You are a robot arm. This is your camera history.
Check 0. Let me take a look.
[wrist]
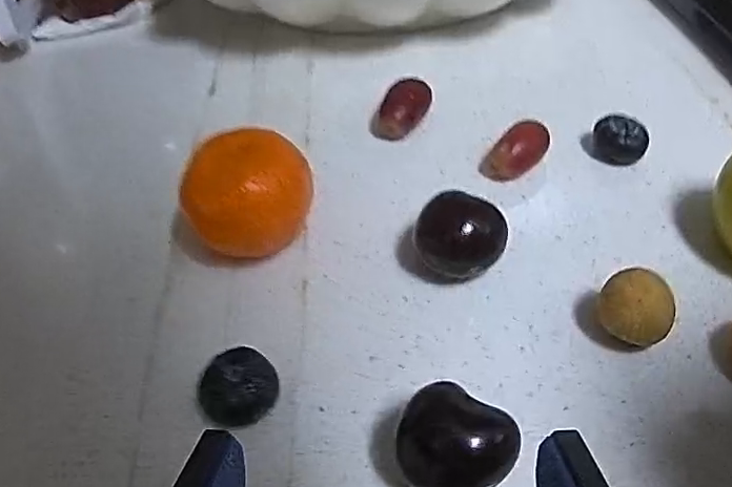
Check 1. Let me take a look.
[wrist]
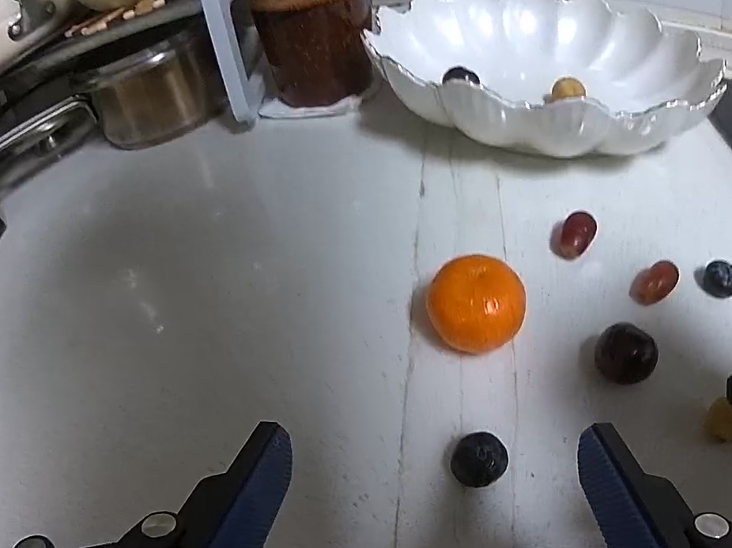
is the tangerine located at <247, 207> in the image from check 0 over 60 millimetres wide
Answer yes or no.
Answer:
No
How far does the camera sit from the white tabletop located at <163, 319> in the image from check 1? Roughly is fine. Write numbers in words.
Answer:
Two hundred forty-eight millimetres
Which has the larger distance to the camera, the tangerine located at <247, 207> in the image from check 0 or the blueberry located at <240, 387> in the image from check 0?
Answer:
The tangerine
